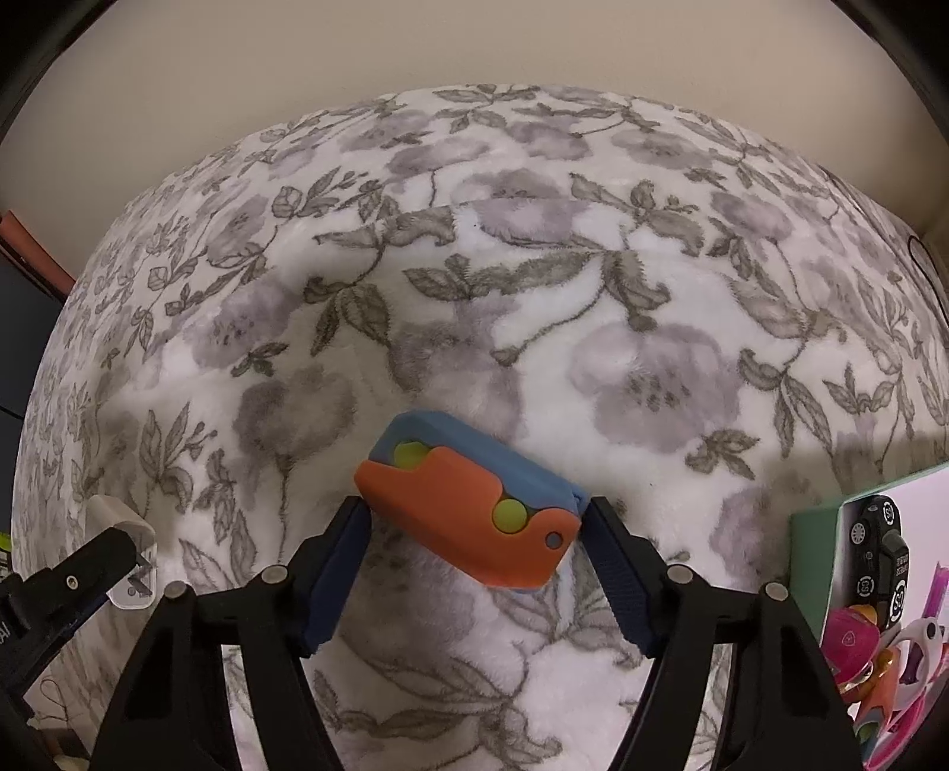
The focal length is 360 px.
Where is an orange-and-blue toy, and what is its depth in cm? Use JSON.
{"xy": [492, 512], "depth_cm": 10.5}
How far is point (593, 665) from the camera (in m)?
0.10
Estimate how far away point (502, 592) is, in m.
0.11
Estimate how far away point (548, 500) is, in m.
0.10
